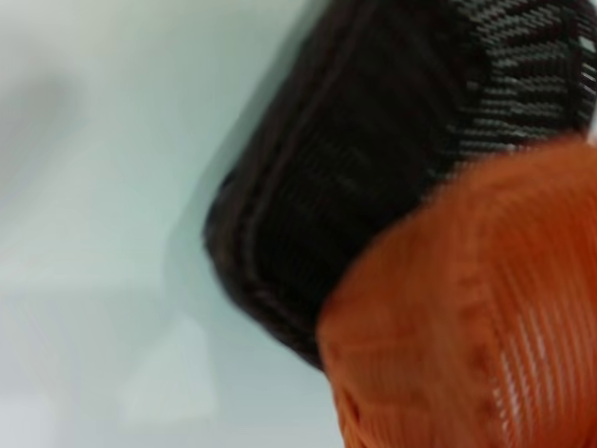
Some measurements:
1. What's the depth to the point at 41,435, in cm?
28.9
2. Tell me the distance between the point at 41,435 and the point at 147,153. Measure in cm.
15.0
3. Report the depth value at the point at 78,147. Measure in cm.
28.3
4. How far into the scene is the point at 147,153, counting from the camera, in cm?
30.2
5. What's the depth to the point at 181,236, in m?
0.316
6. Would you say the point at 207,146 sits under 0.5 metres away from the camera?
yes
